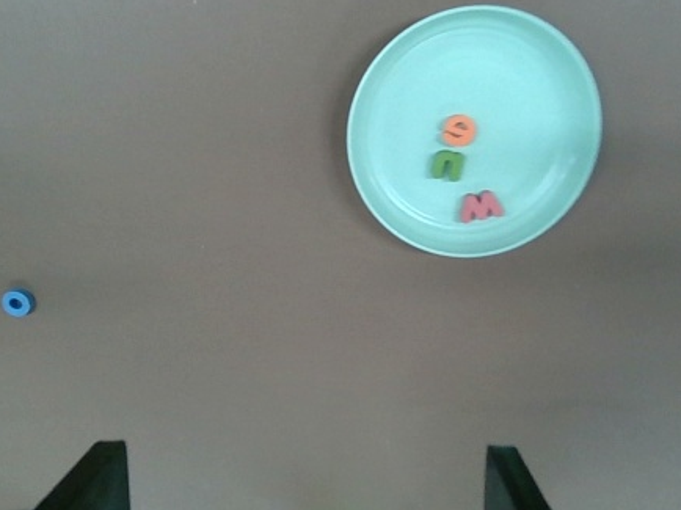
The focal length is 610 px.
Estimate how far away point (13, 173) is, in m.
0.508
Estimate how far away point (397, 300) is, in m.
0.548
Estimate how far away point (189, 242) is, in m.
0.529
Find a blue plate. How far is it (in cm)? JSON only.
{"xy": [490, 63], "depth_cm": 47.4}
